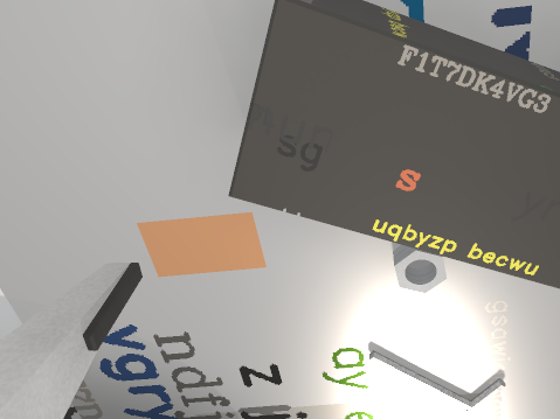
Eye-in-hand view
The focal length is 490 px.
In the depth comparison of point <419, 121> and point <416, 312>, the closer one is point <419, 121>.
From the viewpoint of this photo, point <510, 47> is 12.3 cm away.
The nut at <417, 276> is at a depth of 16.3 cm.
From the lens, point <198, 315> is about 19.1 cm away.
